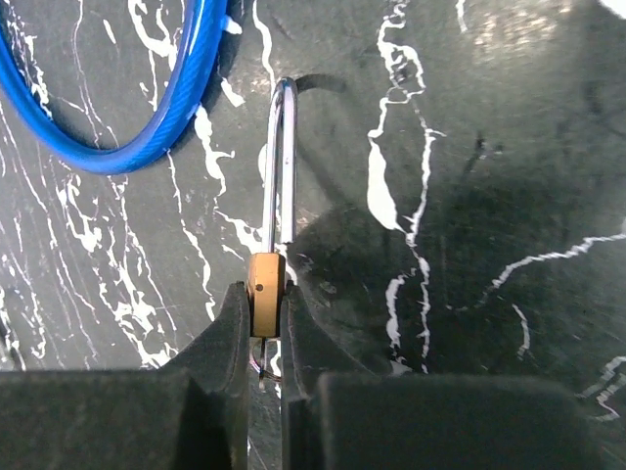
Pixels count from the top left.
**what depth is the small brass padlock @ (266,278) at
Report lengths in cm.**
13.0

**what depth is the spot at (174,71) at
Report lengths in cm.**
14.8

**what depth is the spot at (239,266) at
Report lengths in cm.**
17.7

